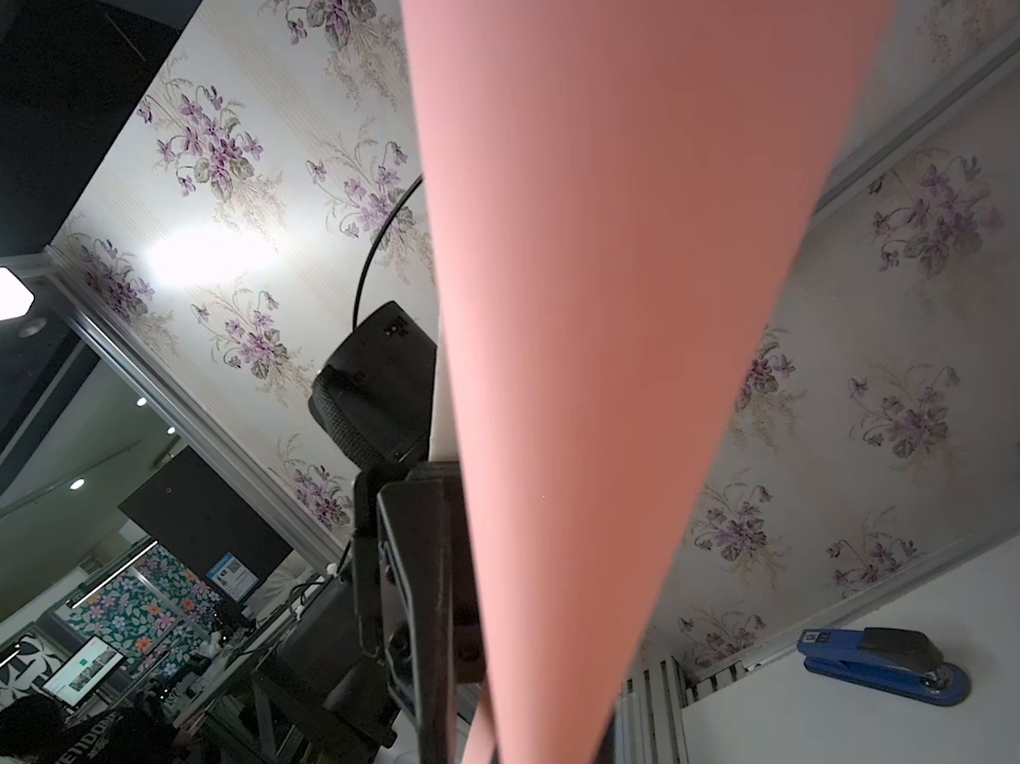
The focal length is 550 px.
[INFO] the blue stapler width (m): 0.064
